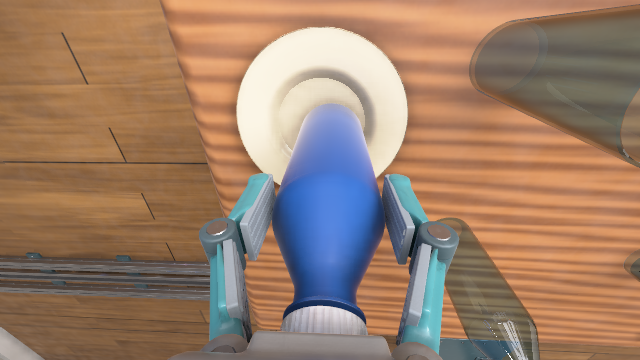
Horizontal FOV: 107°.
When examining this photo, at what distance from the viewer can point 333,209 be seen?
11.0cm

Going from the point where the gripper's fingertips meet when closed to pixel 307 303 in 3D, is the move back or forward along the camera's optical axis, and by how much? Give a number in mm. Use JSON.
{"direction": "back", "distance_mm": 52}

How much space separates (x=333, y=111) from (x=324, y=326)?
0.584 ft

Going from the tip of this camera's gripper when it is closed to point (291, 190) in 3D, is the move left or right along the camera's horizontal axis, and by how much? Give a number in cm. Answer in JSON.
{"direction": "left", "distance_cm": 1.9}

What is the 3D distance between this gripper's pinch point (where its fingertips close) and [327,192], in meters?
0.022

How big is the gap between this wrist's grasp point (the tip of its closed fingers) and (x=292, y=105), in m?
0.153

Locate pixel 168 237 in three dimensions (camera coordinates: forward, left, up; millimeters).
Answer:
(1028, 652, -247)

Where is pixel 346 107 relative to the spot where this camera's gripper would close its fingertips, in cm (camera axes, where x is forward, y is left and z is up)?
(10.4, -2.2, 8.5)

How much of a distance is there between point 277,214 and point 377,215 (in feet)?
0.169

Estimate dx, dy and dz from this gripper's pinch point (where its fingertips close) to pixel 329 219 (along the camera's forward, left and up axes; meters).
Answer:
(-0.028, 0.000, -0.006)

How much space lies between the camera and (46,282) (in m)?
1.250

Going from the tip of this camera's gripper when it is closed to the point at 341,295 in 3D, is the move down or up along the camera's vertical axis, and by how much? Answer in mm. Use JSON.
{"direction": "down", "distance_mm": 31}

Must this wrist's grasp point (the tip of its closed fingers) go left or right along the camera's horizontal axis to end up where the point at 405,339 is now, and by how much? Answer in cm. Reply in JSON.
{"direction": "right", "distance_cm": 2.1}

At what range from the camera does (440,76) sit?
0.776 ft

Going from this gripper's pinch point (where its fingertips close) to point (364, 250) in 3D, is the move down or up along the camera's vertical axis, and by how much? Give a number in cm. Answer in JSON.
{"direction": "down", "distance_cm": 2.0}

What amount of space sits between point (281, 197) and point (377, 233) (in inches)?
2.08

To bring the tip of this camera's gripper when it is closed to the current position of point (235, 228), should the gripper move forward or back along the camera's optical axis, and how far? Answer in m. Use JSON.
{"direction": "back", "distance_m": 0.035}

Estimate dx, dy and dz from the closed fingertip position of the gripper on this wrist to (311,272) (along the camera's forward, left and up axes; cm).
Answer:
(-3.9, 0.8, -2.5)

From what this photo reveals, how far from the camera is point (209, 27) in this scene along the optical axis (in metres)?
0.225

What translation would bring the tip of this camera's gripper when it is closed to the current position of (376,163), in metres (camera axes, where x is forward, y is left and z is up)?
(0.138, -0.060, 0.031)
